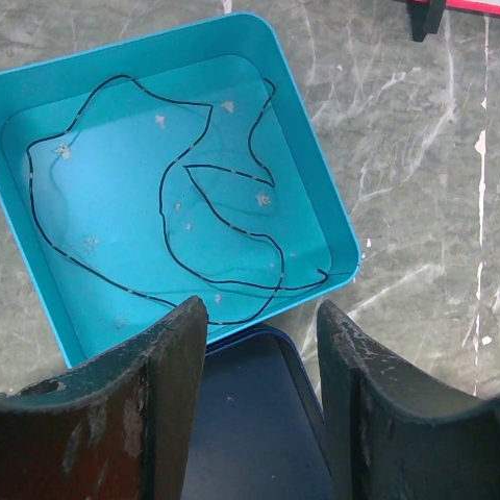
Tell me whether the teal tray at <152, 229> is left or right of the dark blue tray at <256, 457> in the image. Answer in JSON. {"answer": "left"}
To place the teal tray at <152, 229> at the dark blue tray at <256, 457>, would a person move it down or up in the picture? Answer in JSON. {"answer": "down"}
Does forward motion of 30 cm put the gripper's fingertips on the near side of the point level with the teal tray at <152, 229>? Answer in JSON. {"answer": false}
